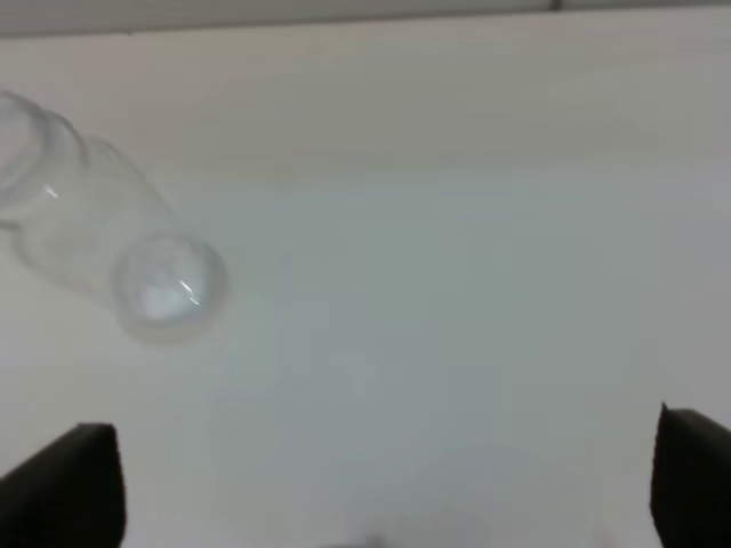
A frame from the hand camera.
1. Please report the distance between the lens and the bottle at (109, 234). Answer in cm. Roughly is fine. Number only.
42
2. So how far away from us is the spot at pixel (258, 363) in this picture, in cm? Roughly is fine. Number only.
39
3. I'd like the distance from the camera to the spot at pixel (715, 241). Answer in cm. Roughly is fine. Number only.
39
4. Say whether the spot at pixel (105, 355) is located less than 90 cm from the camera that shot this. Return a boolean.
True
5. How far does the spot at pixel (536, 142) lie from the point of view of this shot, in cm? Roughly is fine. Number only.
43
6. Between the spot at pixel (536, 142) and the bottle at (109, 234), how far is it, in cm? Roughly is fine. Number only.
27
